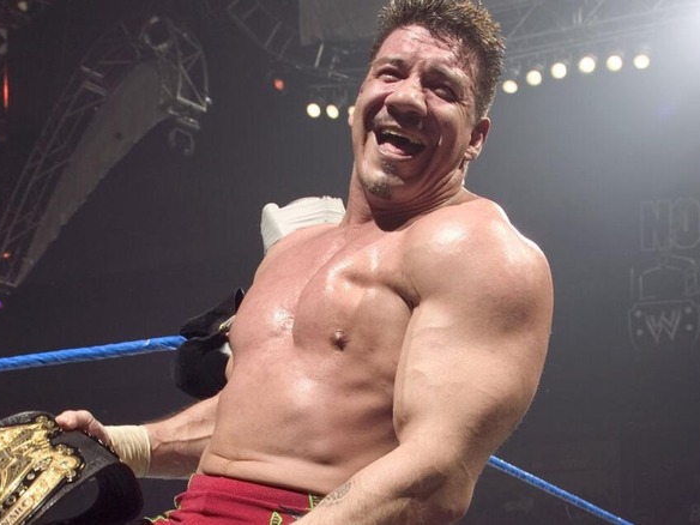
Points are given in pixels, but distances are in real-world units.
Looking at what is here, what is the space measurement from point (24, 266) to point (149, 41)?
1.88m

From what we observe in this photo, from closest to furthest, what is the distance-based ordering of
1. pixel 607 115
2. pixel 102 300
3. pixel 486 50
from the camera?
pixel 486 50, pixel 607 115, pixel 102 300

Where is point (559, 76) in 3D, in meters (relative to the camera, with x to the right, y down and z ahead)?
(1.04, -0.93, 5.20)

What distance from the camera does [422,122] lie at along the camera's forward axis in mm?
1366

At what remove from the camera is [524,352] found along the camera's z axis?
118cm

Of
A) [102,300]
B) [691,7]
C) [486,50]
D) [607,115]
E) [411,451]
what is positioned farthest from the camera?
[102,300]

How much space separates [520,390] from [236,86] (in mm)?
5558

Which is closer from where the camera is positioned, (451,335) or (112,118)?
(451,335)

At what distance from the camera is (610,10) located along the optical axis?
507cm

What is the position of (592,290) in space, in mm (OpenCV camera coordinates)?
(1378, 160, 5955)

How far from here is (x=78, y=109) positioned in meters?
6.39

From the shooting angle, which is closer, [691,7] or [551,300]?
[551,300]

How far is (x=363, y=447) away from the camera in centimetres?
122

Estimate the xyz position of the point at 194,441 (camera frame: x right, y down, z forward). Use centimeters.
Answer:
(-23, 27, 155)

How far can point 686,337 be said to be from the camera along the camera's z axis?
5797 mm

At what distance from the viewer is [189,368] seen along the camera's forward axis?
1.64 m

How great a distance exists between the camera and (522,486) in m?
6.15

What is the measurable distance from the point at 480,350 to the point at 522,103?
5145 millimetres

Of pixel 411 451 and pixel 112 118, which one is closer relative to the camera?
pixel 411 451

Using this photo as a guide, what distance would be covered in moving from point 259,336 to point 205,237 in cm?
551

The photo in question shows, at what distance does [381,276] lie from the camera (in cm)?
129

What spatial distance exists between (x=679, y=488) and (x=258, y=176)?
3.10 meters

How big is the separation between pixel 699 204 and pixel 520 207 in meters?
0.98
